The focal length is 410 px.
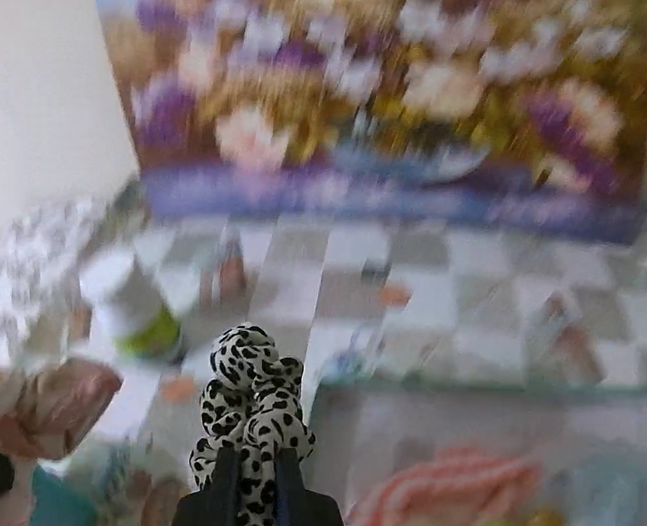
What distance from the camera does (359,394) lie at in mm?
287

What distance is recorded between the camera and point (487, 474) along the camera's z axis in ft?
0.649

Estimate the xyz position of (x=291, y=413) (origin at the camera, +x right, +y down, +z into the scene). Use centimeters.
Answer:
(-0.9, 4.7, 12.2)

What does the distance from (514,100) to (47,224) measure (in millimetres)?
666

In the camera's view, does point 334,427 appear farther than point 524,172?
No

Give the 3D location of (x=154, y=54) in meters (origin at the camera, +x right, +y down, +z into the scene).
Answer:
(-0.168, -0.239, 0.381)

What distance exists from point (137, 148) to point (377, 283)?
318 millimetres

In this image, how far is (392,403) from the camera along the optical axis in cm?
28.1

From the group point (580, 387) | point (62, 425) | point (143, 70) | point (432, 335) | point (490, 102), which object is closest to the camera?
point (62, 425)

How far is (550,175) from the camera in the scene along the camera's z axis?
38.1cm

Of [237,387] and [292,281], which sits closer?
[237,387]

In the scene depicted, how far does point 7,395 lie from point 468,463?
0.236 metres

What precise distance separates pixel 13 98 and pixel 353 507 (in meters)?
0.717

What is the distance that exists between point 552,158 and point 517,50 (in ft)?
0.374

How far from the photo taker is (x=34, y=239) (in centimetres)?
53.1

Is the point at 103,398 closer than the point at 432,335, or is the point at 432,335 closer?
the point at 103,398

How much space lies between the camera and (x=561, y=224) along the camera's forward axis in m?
0.402

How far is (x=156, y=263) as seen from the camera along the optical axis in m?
0.435

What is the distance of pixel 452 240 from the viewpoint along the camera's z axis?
411mm

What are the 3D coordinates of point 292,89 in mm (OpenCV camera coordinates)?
(-24, -177, 389)

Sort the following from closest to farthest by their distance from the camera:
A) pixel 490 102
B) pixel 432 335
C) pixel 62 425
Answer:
pixel 62 425, pixel 432 335, pixel 490 102

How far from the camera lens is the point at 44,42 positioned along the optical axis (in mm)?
422

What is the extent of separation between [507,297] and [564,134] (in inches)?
7.34
